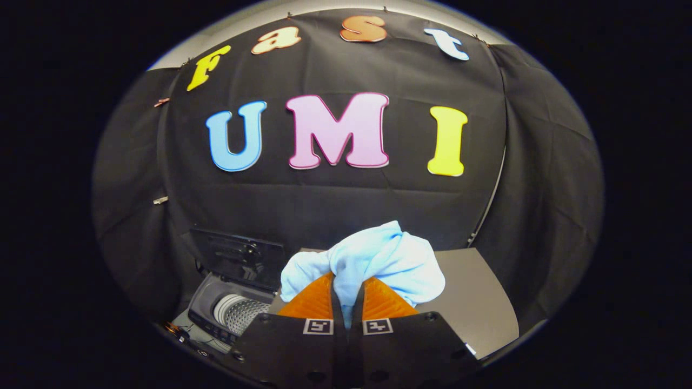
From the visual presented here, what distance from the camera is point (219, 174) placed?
0.616m

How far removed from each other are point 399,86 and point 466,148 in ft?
1.172

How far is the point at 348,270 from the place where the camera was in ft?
0.412

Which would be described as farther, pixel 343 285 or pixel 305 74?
pixel 305 74

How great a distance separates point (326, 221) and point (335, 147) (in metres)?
0.321

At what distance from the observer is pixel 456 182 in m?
0.593

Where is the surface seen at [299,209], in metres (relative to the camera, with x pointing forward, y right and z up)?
(0.667, -0.200, -0.035)

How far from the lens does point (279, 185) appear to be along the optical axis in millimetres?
630

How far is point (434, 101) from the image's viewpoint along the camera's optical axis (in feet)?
1.548

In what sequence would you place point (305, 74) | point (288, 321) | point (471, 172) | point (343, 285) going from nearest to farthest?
point (288, 321) → point (343, 285) → point (305, 74) → point (471, 172)

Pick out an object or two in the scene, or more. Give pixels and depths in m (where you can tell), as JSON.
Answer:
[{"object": "washing machine", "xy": [232, 313]}, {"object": "grey bench", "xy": [476, 302], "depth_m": 0.170}, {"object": "light blue cloth", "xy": [378, 259]}]

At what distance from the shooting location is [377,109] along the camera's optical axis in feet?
1.668

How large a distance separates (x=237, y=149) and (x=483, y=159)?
983mm

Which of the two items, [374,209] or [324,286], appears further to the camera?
[374,209]

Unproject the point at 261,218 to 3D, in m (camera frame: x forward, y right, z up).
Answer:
(0.690, -0.380, -0.081)

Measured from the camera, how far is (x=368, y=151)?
57.1 centimetres

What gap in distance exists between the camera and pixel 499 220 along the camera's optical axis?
0.580 meters

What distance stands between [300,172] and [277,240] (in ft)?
1.229
